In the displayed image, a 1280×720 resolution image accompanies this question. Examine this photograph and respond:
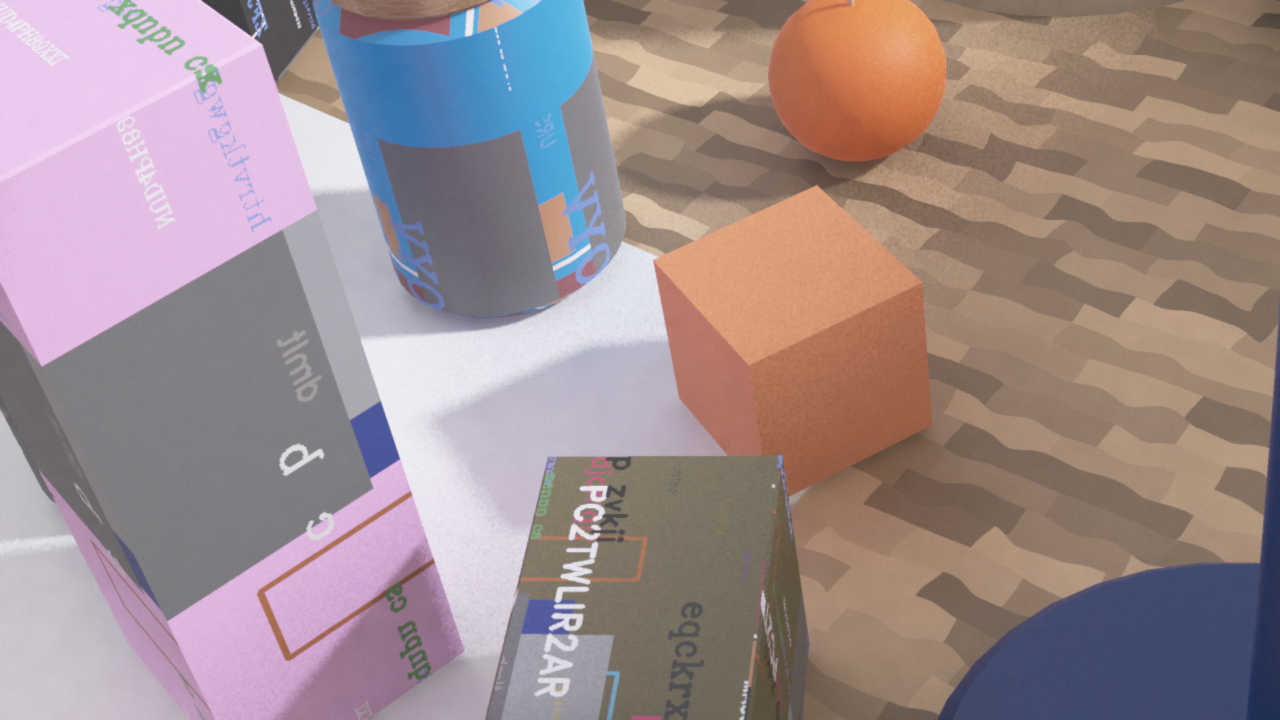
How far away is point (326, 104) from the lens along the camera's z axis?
740 millimetres

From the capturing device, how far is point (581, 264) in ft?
2.032

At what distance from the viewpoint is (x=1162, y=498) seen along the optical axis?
20.91 inches

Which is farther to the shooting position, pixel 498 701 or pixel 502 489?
pixel 502 489

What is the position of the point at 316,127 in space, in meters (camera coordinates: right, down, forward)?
(-0.122, -0.088, 0.727)

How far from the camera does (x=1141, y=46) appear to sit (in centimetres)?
68.8

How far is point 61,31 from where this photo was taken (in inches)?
16.08

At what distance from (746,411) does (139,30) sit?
20.3 centimetres

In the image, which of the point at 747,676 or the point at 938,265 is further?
the point at 938,265

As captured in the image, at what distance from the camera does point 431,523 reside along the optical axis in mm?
564

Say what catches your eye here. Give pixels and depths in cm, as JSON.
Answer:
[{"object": "block", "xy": [797, 338], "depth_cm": 51.7}]

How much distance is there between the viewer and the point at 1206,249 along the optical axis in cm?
60.4

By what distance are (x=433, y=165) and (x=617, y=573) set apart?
0.608 feet

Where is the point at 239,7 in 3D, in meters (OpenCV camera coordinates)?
(-0.151, -0.133, 0.724)

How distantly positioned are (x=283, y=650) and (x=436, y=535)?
8.8 centimetres

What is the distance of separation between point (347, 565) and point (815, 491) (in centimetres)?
14.4

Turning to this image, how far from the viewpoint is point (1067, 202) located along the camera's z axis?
0.631 m

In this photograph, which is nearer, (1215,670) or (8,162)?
(8,162)
